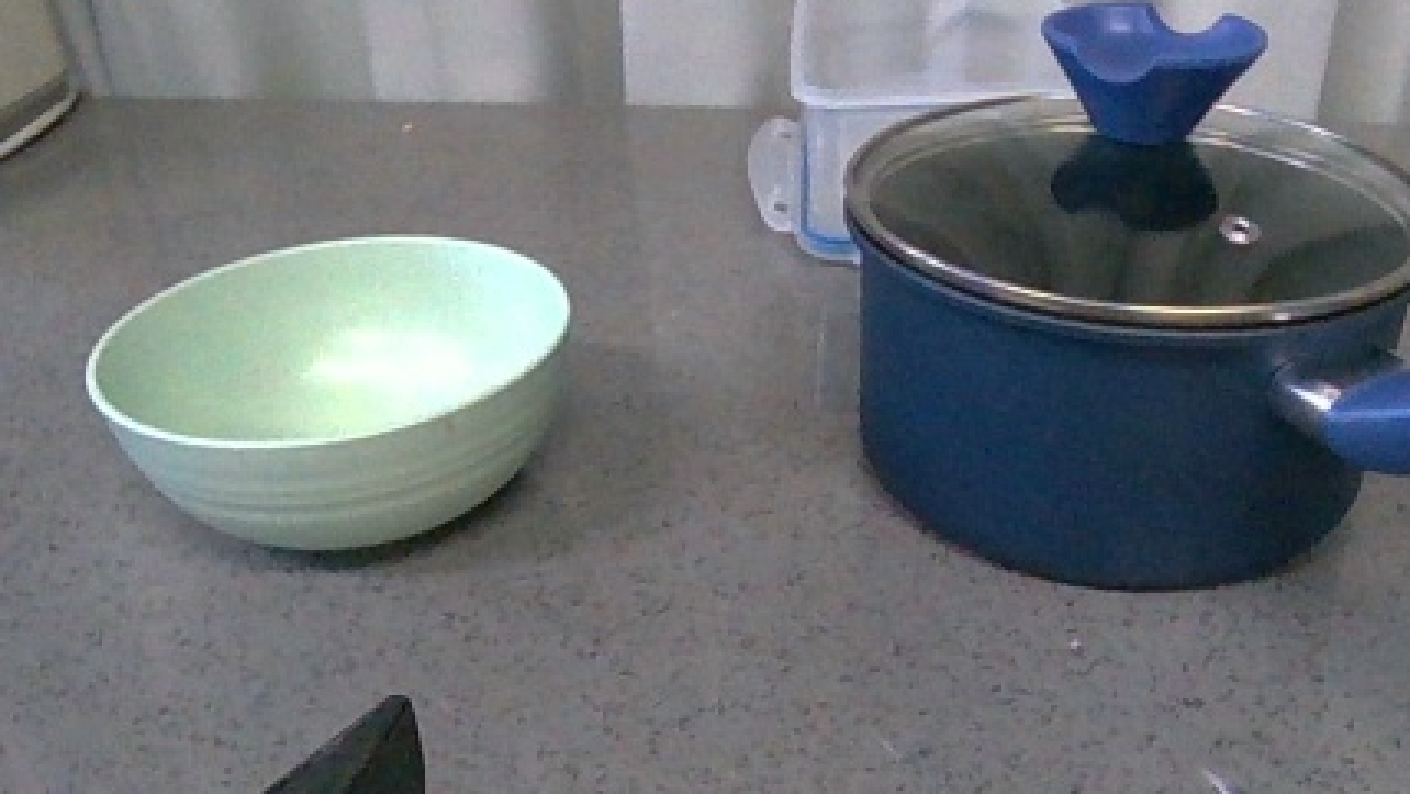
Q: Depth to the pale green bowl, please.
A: Roughly 430 millimeters
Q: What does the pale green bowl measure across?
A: Roughly 123 millimeters
